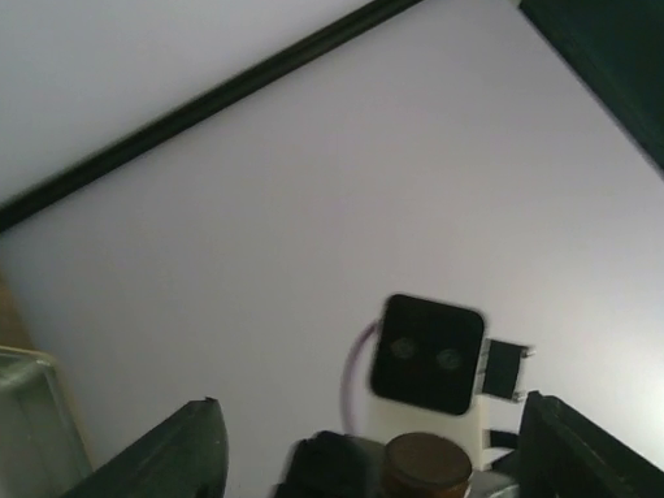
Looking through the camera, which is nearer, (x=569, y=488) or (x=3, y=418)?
(x=569, y=488)

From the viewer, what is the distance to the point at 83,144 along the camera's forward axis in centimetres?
80.7

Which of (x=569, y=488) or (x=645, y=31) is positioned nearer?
(x=569, y=488)

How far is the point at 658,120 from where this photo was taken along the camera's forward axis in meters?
2.45

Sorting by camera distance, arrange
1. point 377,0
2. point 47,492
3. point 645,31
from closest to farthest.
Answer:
point 47,492 → point 377,0 → point 645,31

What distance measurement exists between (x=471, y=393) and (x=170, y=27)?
2.198ft

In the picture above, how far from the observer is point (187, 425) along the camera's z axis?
3.15 inches

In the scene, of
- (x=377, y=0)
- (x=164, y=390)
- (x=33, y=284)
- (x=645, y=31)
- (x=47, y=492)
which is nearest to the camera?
(x=47, y=492)

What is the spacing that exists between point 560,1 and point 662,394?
8.657ft

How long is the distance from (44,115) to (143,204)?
0.624 feet

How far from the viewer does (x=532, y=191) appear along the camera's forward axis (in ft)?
2.62

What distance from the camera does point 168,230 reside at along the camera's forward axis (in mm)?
829

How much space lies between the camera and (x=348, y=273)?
79.0cm

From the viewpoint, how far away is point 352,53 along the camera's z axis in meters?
0.88

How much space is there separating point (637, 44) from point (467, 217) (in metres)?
2.25

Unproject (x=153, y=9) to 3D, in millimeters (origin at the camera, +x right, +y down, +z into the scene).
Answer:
(-225, -304, 656)

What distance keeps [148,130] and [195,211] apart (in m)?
0.15

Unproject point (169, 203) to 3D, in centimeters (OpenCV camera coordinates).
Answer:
(-26.0, -7.4, 84.0)

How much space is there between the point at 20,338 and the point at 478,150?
730mm

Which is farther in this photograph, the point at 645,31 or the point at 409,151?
the point at 645,31

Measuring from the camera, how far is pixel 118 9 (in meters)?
0.63

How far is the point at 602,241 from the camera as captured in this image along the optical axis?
0.77 meters

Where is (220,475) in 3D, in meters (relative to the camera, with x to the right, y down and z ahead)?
(-0.019, 0.039, 0.090)
